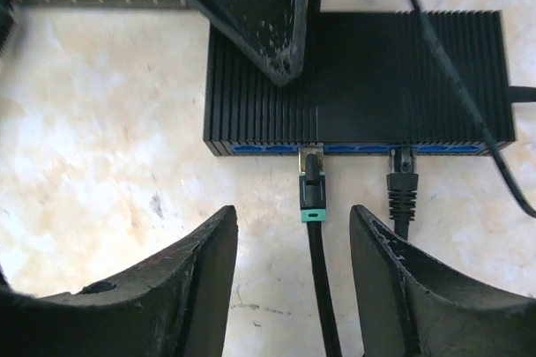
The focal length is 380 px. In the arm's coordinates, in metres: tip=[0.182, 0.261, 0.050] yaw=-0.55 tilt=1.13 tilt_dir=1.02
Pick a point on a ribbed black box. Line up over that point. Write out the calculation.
Ribbed black box: at (370, 100)
Spot straight below the gripper: (295, 222)
Gap right in the image ≈ 0.034 m
Gap up in the image ≈ 0.053 m
Image right, in the arm's axes = (cos(yaw), sin(yaw)) = (cos(-0.55), sin(-0.55)) = (0.853, -0.523)
Image up, in the arm's axes = (-sin(yaw), cos(yaw)) = (0.523, 0.853)
Move = gap right · image right + gap up · image up = 0.034 · (0.853, -0.523) + 0.053 · (0.523, 0.853) = (0.057, 0.027) m
New position = tip + move = (0.182, 0.261) + (0.057, 0.027) = (0.239, 0.288) m
Length of the move = √(0.057² + 0.027²) = 0.063 m
Lined up to begin with (within 0.02 m)? 0.063 ≥ 0.02, so no
